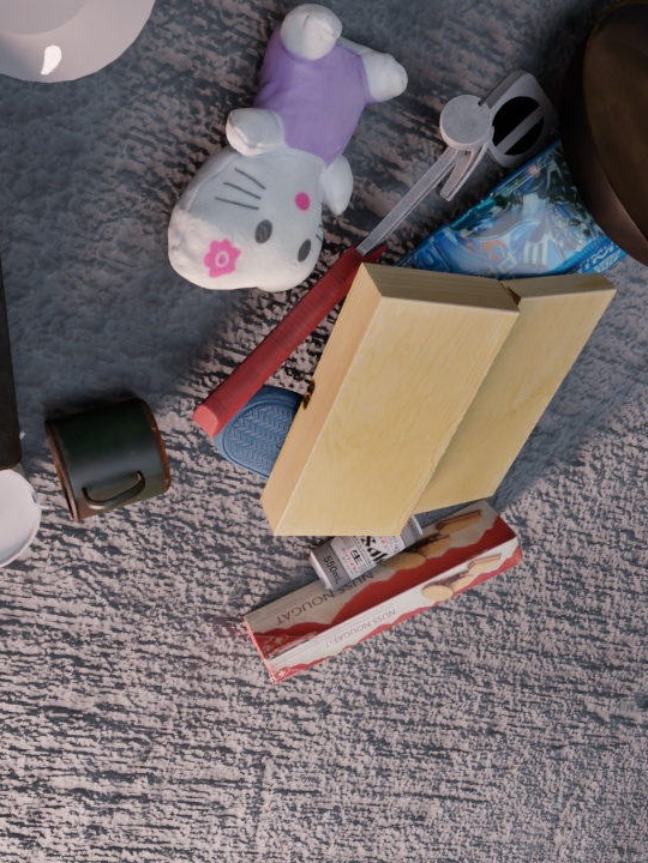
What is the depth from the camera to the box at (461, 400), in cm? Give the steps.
Opposite edges: (273, 532), (612, 286)
Real span across the line of sight ≈ 34.9 cm
Apparent span = √((612 - 273)² + (532 - 286)²) = 419 px
Focal length ≈ 1100 px
Distance = focal length · real span / apparent span = 1100 · 34.9 / 419 = 91.6 cm
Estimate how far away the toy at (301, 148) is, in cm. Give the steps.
Opposite edges: (338, 18), (187, 282)
Real span across the line of sight ≈ 22.1 cm
Apparent span = √((338 - 187)² + (282 - 18)²) = 304 px
Distance = focal length · real span / apparent span = 1100 · 22.1 / 304 = 80.0 cm
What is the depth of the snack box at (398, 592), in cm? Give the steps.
Opposite edges: (257, 650), (511, 526)
Real span across the line of sight ≈ 27.6 cm
Apparent span = √((511 - 257)² + (650 - 526)²) = 283 px
Distance = focal length · real span / apparent span = 1100 · 27.6 / 283 = 107.3 cm
